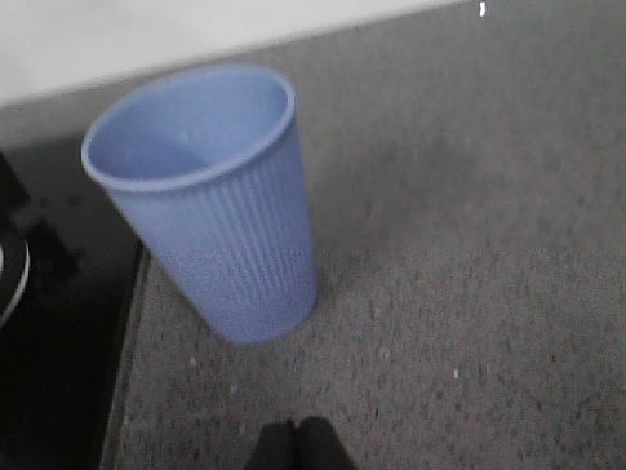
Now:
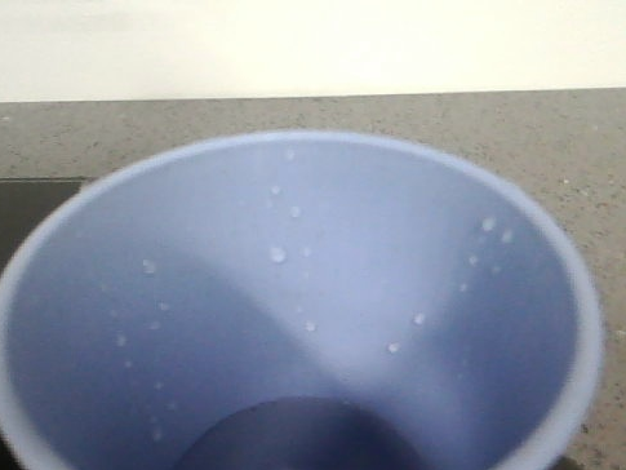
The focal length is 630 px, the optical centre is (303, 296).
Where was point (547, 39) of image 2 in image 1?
out of view
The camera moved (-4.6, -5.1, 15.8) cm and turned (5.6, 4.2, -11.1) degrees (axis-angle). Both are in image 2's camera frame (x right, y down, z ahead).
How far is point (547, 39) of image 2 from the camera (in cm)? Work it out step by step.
Same point in image 1: out of view, so can't triangulate
Depth by eye ≈ 34.5 cm
